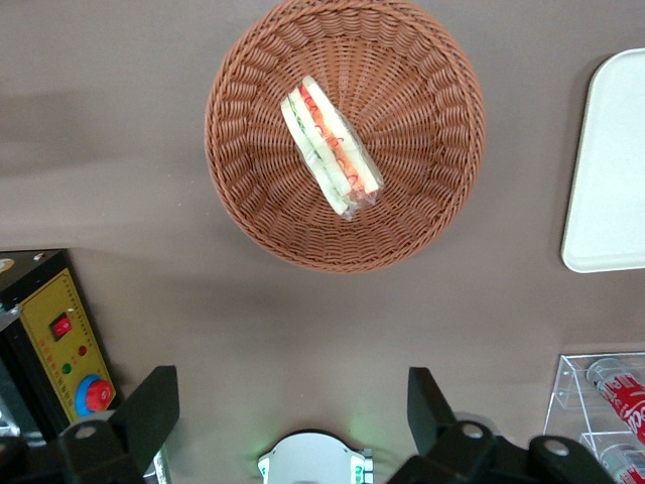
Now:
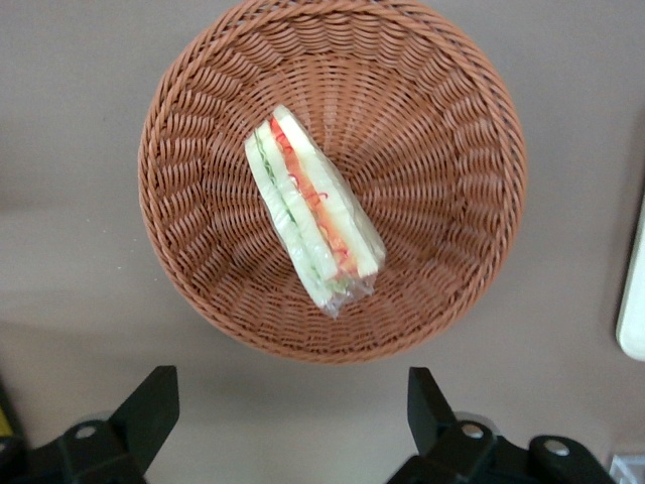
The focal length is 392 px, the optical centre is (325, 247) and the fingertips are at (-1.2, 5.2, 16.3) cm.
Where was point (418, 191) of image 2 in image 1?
[409, 140]
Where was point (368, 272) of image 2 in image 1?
[372, 190]
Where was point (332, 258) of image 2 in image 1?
[347, 181]
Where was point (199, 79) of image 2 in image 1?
[250, 56]
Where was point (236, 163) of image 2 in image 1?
[273, 120]
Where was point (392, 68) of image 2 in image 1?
[389, 47]
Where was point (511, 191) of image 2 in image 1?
[474, 138]
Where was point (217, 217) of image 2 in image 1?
[257, 162]
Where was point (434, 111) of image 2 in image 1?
[420, 79]
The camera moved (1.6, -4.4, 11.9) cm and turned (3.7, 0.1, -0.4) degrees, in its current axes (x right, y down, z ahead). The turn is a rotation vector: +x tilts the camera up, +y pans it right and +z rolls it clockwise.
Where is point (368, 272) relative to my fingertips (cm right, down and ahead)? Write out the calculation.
In image 1: (372, 190)
Lens distortion: small
Corrected for the turn = (372, 190) rotated by (-3.7, -0.1, 0.4) degrees = (371, 216)
Shift in y = 216 - 272 = -56 px
Pixels from centre = 216 - 247 = -31 px
Depth = (focal length * move down - pixels from centre * move ahead) / shift = (392 * (-4.4) - (-31) * 11.9) / (-56) = (-1724.8 - (-368.9)) / (-56) = -1355.9 / (-56) = 24.2 cm
Right of the camera = (x - centre x) * depth / focal length = (368 - 325) * 24.2 / 392 = 2.7 cm
Down from the camera = (y - centre y) * depth / focal length = (272 - 247) * 24.2 / 392 = 1.5 cm
Offset = (right, down, depth) - fingertips = (2.7, 1.5, 24.2) - (-1.2, 5.2, 16.3) = (3.9, -3.7, 7.9) cm
Between the fingers? no
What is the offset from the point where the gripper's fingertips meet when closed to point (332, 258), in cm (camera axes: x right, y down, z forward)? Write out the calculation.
In image 1: (347, 181)
Lens distortion: small
Corrected for the turn = (347, 181) rotated by (-3.7, -0.1, 0.4) degrees = (346, 207)
Shift in y = 207 - 258 = -51 px
Pixels from centre = 207 - 247 = -40 px
Depth = (focal length * move down - pixels from centre * move ahead) / shift = (392 * (-4.4) - (-40) * 11.9) / (-51) = (-1724.8 - (-476)) / (-51) = -1248.8 / (-51) = 24.5 cm
Right of the camera = (x - centre x) * depth / focal length = (332 - 325) * 24.5 / 392 = 0.4 cm
Down from the camera = (y - centre y) * depth / focal length = (258 - 247) * 24.5 / 392 = 0.7 cm
Offset = (right, down, depth) - fingertips = (0.4, 0.7, 24.5) - (-1.2, 5.2, 16.3) = (1.6, -4.5, 8.2) cm
Between the fingers? no
